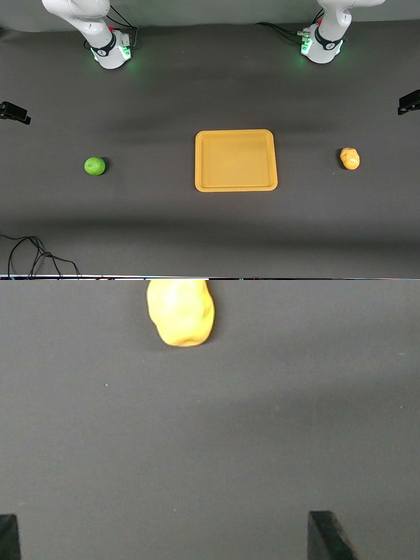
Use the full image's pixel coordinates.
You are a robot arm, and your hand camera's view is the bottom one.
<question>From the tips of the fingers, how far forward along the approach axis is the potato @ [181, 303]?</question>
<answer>About 35.5 centimetres.</answer>
